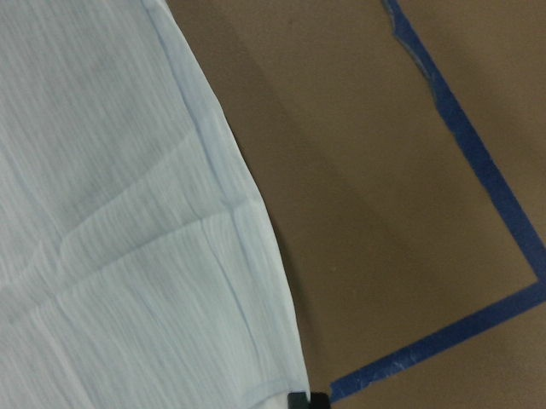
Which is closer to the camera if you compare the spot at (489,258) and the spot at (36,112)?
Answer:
spot at (489,258)
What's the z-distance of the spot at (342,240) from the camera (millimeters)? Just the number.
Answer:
201
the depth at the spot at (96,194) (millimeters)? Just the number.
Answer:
222
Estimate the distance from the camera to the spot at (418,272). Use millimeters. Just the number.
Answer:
196
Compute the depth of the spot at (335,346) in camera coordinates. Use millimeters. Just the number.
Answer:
204
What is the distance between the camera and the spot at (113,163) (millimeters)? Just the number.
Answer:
220
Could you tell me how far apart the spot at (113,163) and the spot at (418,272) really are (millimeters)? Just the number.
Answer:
173
